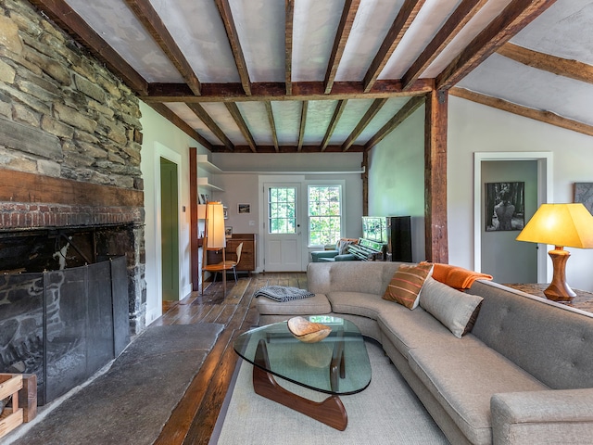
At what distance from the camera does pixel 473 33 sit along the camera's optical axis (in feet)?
7.84

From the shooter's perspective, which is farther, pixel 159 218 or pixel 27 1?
pixel 159 218

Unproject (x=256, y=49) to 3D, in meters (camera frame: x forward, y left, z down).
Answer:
(2.56, 0.36, -1.55)

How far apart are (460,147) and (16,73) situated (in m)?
3.99

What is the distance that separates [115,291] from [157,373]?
824 mm

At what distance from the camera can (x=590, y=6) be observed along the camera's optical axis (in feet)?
6.53

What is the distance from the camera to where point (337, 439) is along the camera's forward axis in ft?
5.28

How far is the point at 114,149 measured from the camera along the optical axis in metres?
2.75

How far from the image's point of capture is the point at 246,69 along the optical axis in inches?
112

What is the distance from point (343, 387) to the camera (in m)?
1.59

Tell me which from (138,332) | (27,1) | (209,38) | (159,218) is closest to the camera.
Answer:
(27,1)

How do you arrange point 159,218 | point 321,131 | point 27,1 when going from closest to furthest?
1. point 27,1
2. point 159,218
3. point 321,131

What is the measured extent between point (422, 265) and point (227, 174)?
4734 millimetres

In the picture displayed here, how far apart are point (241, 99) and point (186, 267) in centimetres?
278

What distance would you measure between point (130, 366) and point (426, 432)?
91.2 inches

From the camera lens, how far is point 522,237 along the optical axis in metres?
2.13

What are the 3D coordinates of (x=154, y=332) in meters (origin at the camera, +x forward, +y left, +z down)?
(3.13, 1.56, 1.20)

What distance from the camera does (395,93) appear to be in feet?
10.7

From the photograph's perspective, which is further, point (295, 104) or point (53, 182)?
point (295, 104)

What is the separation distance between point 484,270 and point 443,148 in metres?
2.32

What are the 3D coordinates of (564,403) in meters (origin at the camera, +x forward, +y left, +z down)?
(1.12, -1.05, 0.71)

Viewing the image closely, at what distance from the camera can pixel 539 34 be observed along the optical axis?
235cm

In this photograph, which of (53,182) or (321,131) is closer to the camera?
(53,182)
